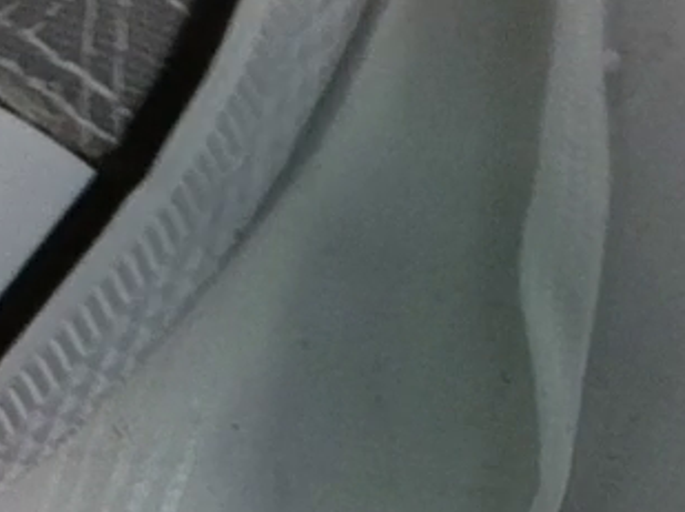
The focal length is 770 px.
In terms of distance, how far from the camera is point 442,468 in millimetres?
90

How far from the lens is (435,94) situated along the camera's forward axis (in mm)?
93

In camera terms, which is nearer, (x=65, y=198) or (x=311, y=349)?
(x=65, y=198)

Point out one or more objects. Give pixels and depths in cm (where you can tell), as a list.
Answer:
- grey canvas panel (60,9): 6.5 cm
- flat white lace (559,300)

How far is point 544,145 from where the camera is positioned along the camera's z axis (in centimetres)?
9.0

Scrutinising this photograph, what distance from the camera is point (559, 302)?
0.290 feet

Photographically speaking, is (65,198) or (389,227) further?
(389,227)

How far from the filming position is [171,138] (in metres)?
0.069

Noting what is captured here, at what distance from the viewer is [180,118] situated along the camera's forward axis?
0.227 ft

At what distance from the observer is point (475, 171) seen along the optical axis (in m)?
0.091

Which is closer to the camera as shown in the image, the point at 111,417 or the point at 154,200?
the point at 154,200

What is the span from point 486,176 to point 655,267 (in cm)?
2.3

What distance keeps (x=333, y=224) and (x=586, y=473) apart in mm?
44

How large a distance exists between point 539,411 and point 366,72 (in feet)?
0.155

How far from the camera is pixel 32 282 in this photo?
0.220 feet

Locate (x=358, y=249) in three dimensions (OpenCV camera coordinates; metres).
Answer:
(0.002, -0.001, 0.094)

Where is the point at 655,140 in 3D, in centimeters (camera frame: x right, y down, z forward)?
(3.7, -1.5, 8.7)
